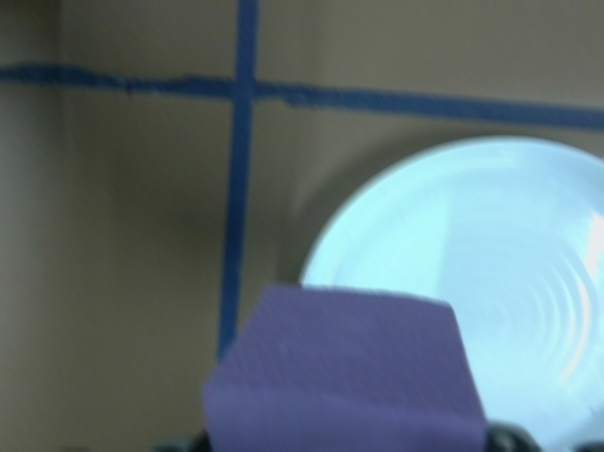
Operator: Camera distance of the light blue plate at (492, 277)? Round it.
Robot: 24 centimeters.
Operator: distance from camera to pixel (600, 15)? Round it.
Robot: 22 centimeters.
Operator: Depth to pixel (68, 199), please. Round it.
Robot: 26 centimeters.
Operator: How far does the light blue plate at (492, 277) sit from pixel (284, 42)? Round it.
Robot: 16 centimeters.
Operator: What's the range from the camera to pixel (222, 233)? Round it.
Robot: 26 centimeters.
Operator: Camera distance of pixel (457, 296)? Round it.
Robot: 25 centimeters.
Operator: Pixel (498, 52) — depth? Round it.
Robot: 23 centimeters.
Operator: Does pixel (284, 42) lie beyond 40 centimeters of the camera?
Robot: No.
